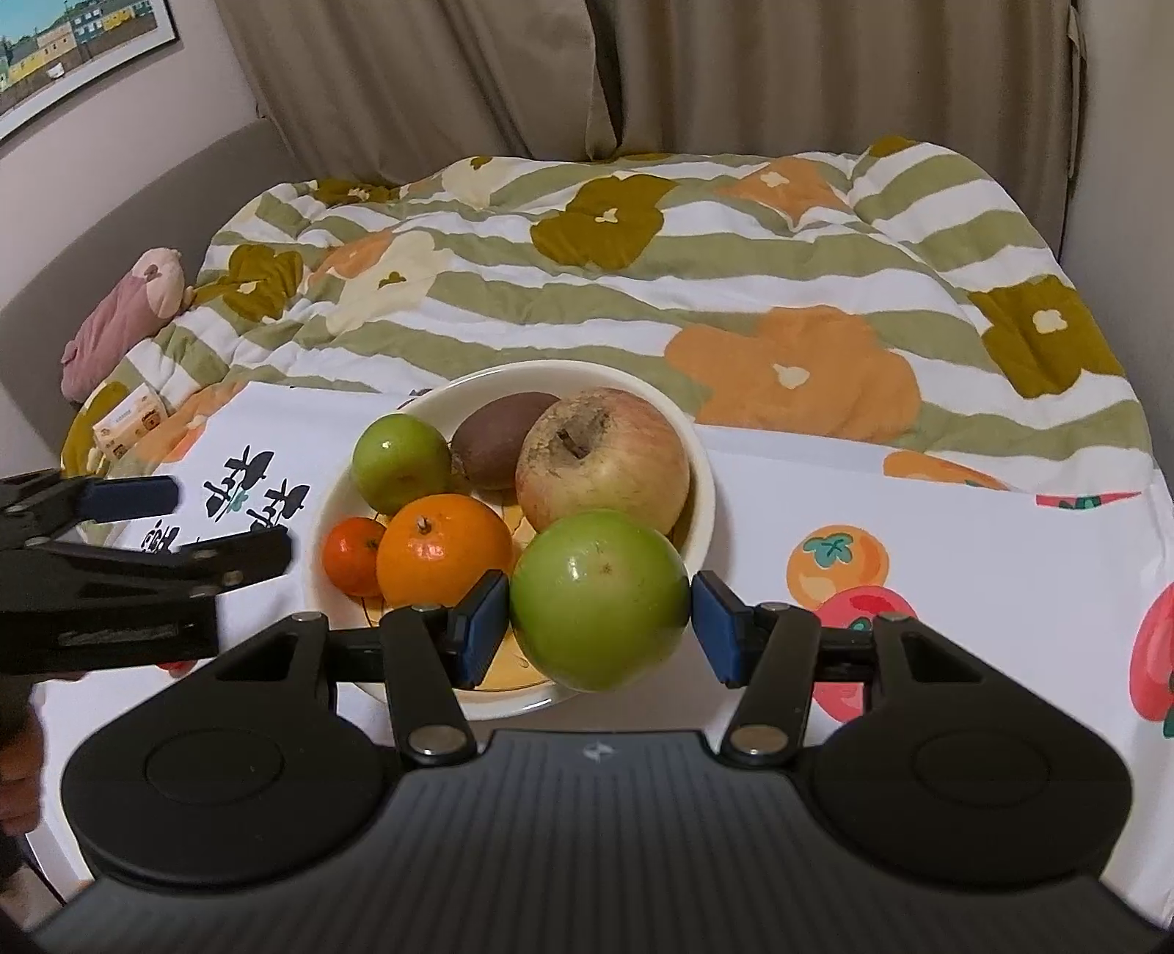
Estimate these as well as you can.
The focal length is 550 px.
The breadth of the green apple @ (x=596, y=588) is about 4cm.
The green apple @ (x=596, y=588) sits 12cm from the camera.
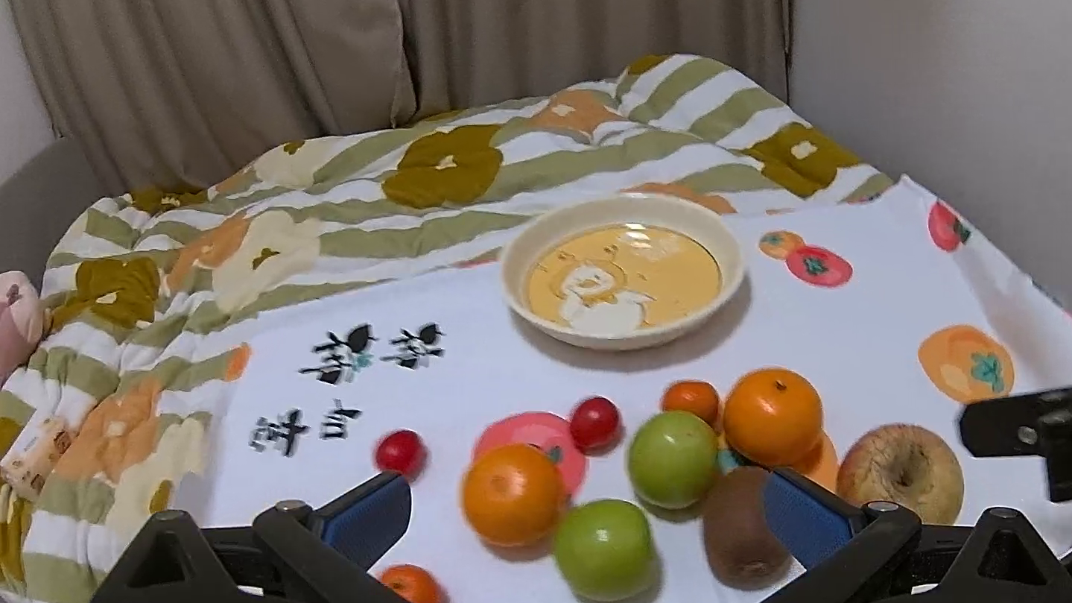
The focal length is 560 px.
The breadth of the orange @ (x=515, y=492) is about 6cm.
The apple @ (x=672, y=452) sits 29cm from the camera.
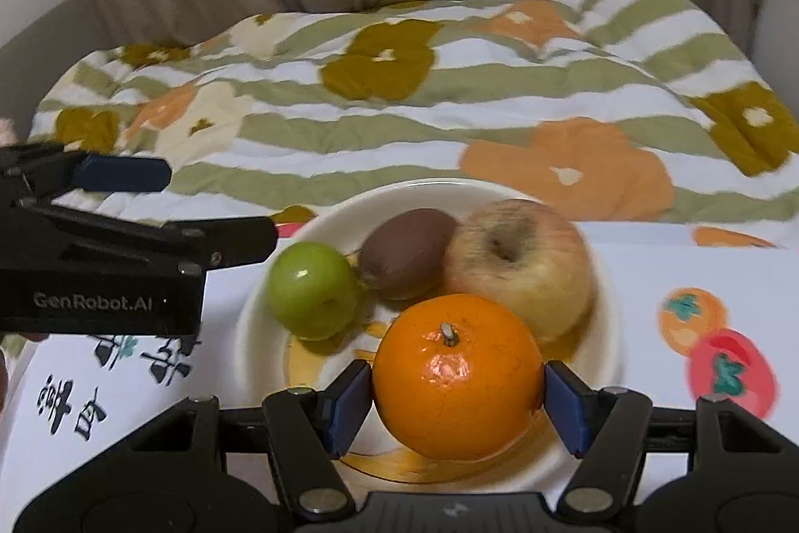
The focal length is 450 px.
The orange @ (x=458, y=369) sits 12cm from the camera.
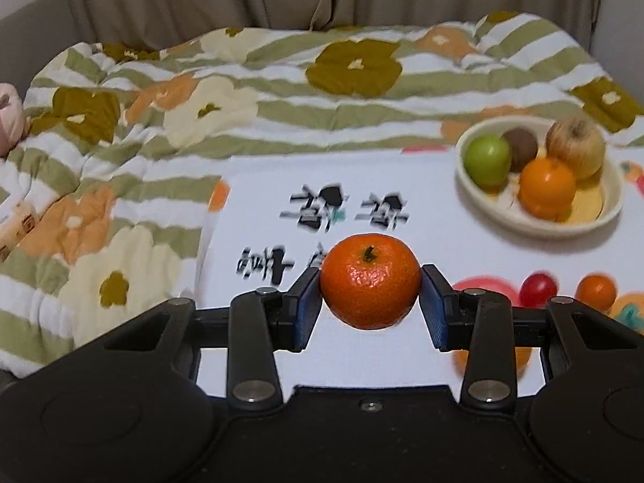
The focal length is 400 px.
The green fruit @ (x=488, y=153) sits 40cm from the camera.
